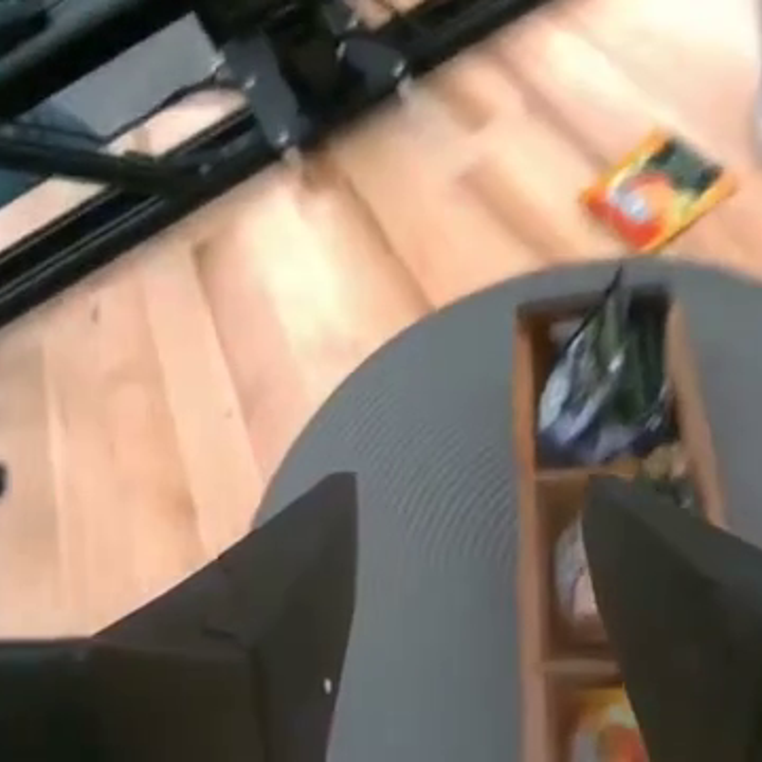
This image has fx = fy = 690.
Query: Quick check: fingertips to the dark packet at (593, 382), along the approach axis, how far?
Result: 17.0 cm
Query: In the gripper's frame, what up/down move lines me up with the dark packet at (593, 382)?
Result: 4.3 cm down
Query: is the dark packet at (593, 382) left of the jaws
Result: no
